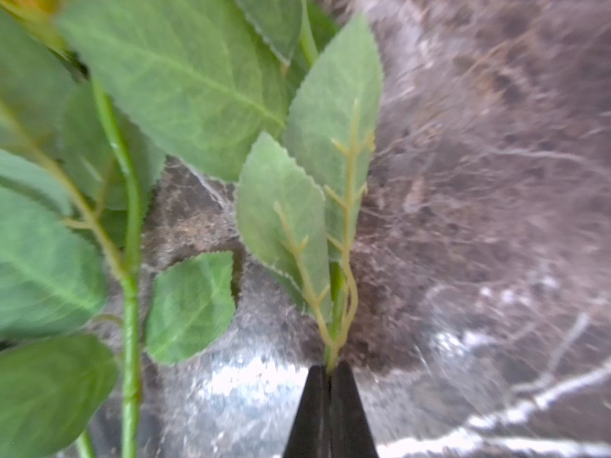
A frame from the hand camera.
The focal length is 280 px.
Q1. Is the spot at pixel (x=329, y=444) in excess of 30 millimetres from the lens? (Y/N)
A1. Y

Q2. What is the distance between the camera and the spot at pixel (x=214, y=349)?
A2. 12.1 centimetres

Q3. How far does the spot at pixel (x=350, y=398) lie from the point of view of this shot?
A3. 7.6 centimetres

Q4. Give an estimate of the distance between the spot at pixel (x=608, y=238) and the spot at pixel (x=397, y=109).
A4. 8.8 centimetres

